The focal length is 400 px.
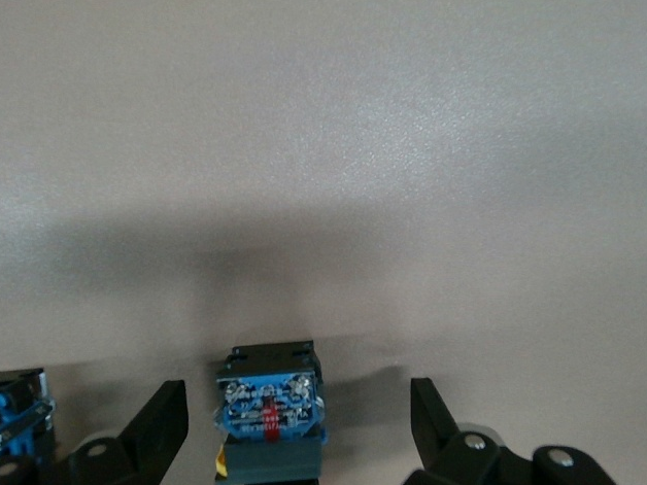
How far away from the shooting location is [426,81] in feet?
0.48

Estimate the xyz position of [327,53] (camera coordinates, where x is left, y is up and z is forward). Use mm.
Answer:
(-1, 68, 143)

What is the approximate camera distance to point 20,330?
0.15 metres

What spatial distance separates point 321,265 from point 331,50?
79mm

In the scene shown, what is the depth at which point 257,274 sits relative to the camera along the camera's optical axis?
153mm

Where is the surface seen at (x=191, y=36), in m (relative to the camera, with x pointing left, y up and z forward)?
(0.047, 0.074, 0.142)

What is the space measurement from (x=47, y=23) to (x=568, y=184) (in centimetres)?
19.9

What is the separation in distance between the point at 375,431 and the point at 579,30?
172 mm

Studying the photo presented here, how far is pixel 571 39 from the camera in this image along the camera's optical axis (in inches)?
5.70

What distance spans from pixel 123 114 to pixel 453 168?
124mm

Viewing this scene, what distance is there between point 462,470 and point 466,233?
8.6 centimetres

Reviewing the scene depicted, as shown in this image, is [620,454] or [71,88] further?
[620,454]

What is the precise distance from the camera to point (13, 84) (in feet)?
0.47

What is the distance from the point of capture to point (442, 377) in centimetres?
16.0

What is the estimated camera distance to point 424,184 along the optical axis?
0.15m

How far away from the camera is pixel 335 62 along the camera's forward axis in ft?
0.47

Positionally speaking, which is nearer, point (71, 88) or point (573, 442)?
point (71, 88)

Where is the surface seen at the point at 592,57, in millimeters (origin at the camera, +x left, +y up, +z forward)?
(-100, 69, 146)

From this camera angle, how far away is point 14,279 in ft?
0.49

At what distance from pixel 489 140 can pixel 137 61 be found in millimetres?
132
